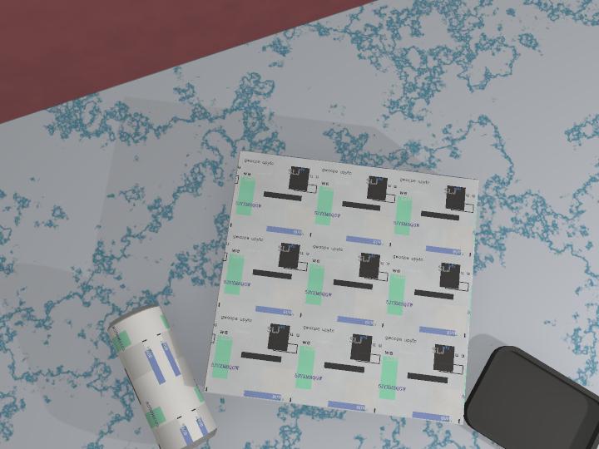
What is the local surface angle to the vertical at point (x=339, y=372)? 90°
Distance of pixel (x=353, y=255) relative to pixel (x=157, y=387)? 21.2 centimeters
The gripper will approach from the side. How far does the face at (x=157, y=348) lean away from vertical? 62°
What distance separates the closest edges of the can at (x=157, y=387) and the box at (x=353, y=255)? 0.6 centimeters
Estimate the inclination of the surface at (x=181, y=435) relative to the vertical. 88°
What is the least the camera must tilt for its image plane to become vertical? 78°
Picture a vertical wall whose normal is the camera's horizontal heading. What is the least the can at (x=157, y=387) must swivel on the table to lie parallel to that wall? 63°
